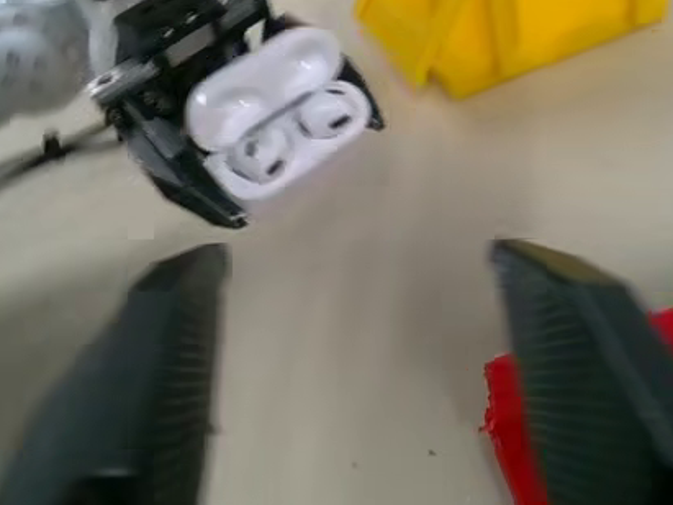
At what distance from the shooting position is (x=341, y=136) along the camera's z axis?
216 millimetres

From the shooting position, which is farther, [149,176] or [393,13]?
[393,13]

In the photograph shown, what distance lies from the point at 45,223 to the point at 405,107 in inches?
9.34

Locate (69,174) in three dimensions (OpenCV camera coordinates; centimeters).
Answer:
(-18.4, -5.4, 43.7)

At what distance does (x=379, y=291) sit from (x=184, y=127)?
0.110 meters

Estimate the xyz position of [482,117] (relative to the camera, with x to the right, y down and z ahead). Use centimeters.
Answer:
(8.2, -7.7, 36.4)

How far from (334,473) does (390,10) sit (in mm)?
292

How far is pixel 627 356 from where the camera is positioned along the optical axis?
0.068 metres

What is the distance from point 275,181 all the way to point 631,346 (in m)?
0.156

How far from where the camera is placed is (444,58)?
360mm

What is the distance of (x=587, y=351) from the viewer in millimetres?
73

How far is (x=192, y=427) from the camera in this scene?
0.078 m

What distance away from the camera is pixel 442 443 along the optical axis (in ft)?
0.751

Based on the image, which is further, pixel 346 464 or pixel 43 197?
pixel 43 197

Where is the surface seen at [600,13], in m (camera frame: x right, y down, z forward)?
(0.156, -0.141, 0.374)

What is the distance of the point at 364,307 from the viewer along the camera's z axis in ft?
0.929

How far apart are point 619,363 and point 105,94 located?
8.44 inches

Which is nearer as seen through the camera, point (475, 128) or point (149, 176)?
point (149, 176)

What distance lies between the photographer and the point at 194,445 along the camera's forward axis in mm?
79

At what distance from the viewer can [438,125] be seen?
1.210ft
